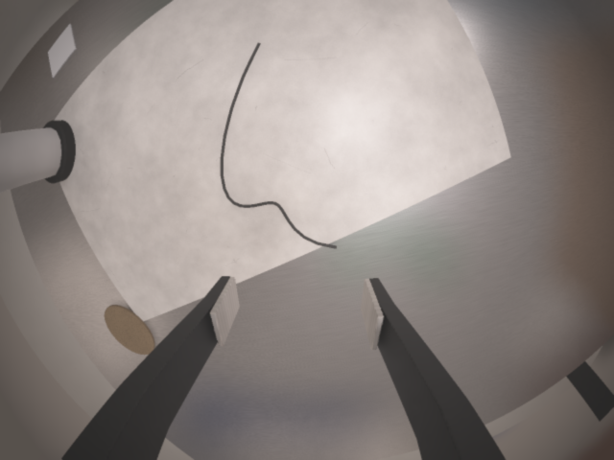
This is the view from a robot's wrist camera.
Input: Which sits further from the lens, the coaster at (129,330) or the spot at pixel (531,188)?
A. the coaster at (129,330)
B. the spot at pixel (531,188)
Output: A
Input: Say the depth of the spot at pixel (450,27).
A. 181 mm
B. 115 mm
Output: A
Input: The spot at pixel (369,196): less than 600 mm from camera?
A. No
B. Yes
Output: B
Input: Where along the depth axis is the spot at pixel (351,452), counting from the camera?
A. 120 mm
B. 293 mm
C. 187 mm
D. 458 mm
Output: D
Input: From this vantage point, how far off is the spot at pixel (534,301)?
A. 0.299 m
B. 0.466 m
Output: A
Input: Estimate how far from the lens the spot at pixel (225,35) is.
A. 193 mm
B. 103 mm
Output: A
